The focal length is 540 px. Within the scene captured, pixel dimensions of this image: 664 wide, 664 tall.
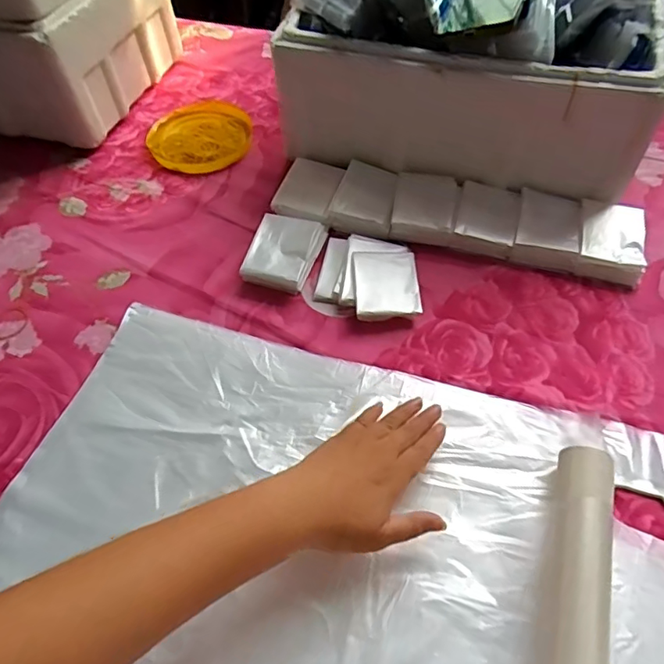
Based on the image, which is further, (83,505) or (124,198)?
(124,198)

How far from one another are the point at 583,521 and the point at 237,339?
13.03 inches

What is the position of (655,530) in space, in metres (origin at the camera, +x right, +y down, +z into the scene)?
(0.242, 0.149, 0.404)

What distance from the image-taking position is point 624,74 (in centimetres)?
48.7

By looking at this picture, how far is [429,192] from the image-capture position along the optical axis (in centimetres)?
59.4

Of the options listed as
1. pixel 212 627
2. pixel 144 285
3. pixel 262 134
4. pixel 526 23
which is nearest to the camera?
pixel 212 627

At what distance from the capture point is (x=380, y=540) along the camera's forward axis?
1.209 ft

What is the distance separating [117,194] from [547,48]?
0.495 m

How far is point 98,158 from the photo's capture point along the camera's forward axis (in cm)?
69.2

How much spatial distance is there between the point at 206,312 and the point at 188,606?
30.6cm

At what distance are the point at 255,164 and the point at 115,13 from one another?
0.818ft

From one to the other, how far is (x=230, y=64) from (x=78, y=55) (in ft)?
0.829

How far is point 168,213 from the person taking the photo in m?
0.629

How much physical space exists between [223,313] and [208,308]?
18 millimetres

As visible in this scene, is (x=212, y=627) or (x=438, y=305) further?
(x=438, y=305)

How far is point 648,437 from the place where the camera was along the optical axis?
17.18 inches

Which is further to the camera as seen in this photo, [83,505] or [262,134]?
[262,134]

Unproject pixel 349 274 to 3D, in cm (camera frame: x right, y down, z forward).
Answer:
(1.8, -5.8, 54.6)

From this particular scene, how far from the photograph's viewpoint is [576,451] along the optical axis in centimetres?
41.4

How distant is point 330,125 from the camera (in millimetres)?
625

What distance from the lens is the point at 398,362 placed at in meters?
0.497

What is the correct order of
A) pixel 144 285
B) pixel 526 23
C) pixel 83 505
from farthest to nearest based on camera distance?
pixel 144 285 > pixel 526 23 > pixel 83 505

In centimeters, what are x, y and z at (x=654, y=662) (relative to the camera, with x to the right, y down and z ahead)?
(21.1, 21.6, 35.3)
